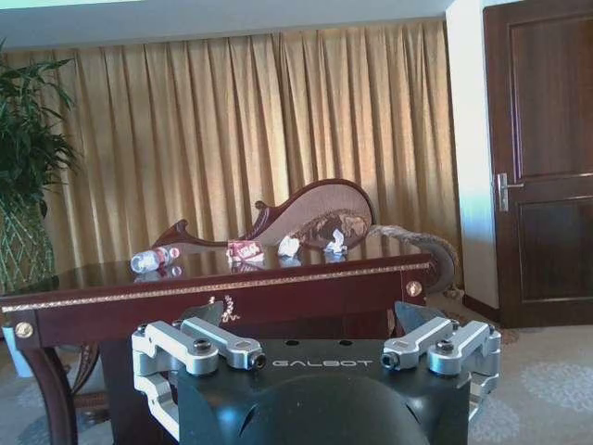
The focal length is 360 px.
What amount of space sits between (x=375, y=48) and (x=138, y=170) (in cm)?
227.6

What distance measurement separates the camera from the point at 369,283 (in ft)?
3.32

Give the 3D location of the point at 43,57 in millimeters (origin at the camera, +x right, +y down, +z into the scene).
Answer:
(-2034, -1368, 2921)

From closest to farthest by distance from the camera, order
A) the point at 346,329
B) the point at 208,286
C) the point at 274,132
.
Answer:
the point at 208,286 → the point at 346,329 → the point at 274,132

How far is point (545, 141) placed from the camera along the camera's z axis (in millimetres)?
2217

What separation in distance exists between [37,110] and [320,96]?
2.12 metres

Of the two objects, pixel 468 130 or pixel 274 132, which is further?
pixel 274 132

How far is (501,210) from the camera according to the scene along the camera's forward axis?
2.29m

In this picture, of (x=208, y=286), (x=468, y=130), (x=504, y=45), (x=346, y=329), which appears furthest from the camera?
(x=468, y=130)

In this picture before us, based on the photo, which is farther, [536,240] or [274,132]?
[274,132]

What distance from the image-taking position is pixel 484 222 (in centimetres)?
246.3

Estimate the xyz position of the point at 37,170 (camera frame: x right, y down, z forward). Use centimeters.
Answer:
(-161.7, -34.7, 227.2)

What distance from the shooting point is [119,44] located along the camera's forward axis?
2.94 metres

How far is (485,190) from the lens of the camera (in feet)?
7.91

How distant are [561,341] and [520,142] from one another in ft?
3.98

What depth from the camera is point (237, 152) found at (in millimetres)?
3083

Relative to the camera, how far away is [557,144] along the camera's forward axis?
7.241 feet

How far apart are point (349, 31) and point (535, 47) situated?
145.4cm

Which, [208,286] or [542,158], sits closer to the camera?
[208,286]

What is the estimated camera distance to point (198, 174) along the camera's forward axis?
3078mm

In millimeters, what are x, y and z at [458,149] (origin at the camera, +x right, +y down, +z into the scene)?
(1253, -571, 2738)

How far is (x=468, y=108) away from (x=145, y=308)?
248.2 cm

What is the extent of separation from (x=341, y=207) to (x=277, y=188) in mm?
762
